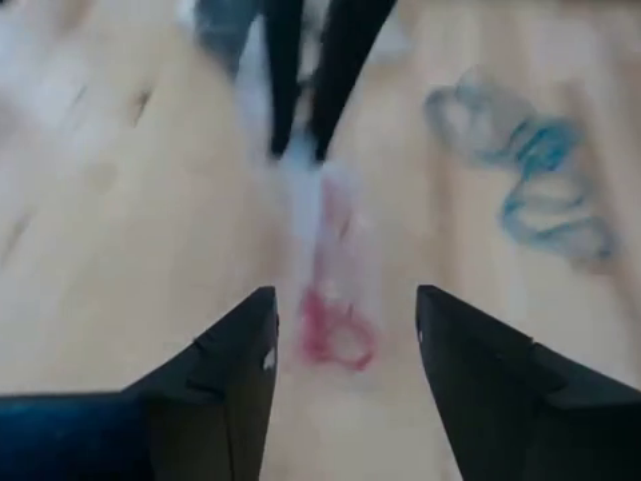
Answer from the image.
Q: How far am I from the bag at pixel (x=326, y=254), measured at the fingertips (inches)?
A: About 6.5 inches
